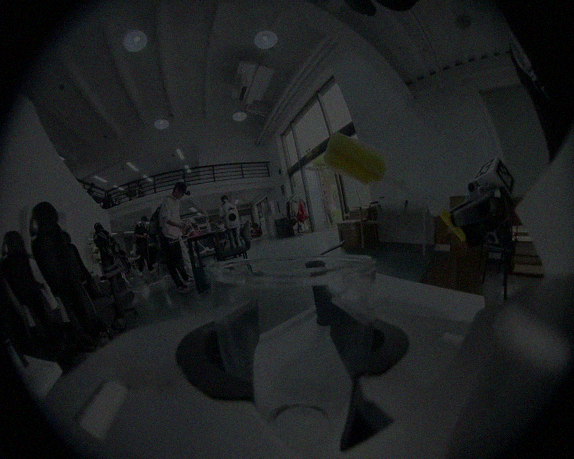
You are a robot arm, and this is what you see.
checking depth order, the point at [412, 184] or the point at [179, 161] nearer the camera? the point at [412, 184]
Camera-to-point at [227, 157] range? 5.03 meters
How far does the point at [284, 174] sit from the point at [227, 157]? 2.64 meters
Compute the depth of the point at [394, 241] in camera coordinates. 2.13 meters
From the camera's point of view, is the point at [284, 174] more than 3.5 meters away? yes
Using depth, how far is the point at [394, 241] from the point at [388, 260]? 0.85 meters
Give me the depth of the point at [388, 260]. 1.56 meters
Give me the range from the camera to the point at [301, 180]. 4.67 meters
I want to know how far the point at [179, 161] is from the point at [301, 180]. 5.88 meters
